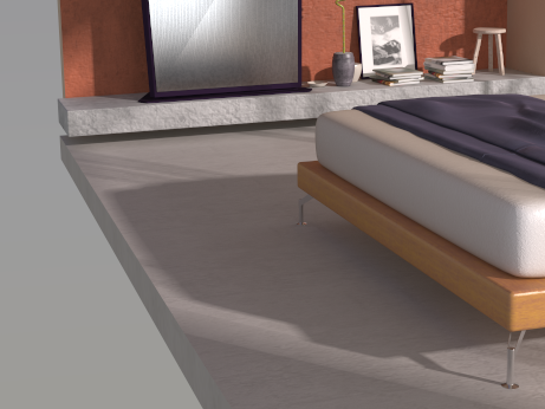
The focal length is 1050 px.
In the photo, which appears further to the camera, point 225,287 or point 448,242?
point 225,287

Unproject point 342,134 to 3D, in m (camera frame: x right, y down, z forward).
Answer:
(0.30, -0.31, 4.61)

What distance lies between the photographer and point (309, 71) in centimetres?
794

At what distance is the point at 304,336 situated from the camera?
12.4 ft

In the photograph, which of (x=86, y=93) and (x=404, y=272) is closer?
(x=404, y=272)

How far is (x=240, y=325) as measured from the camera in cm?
387

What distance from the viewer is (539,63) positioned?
314 inches

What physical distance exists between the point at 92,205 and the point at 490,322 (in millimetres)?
2793

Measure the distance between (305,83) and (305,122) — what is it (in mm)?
305

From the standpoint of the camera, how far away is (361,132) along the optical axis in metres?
4.46

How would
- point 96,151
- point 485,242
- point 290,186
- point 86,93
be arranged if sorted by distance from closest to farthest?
1. point 485,242
2. point 290,186
3. point 96,151
4. point 86,93

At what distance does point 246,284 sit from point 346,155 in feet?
2.39

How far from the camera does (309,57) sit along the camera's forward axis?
7.91m

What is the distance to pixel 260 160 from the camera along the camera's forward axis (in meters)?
6.56

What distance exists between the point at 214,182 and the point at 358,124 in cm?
159

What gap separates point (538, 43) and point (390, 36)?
1081 millimetres

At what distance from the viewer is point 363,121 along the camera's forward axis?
4.68 meters

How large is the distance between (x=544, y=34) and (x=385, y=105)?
3.32m

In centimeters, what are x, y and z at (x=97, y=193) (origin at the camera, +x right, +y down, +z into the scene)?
(-98, -6, 581)

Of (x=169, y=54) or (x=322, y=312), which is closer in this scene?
(x=322, y=312)

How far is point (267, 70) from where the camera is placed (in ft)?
24.1

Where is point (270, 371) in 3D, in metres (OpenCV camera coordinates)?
(-0.01, 0.54, 3.47)

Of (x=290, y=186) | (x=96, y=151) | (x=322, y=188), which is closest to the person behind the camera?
(x=322, y=188)
